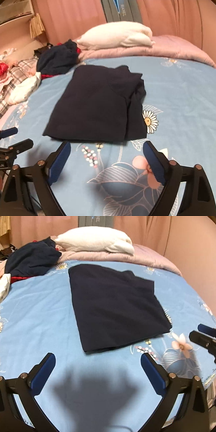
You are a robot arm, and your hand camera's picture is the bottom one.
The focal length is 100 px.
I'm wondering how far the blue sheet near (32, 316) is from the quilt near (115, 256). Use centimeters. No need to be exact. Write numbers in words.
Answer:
sixty centimetres
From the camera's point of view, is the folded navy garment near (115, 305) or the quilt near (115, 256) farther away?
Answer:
the quilt
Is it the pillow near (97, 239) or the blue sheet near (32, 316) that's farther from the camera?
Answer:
the pillow
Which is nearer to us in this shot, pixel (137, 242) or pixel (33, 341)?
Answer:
pixel (33, 341)
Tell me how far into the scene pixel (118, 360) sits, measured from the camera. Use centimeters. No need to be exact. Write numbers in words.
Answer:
twenty-one centimetres
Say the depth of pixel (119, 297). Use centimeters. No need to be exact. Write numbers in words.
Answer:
twenty-six centimetres
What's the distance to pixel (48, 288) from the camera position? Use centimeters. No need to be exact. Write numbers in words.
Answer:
thirty-five centimetres
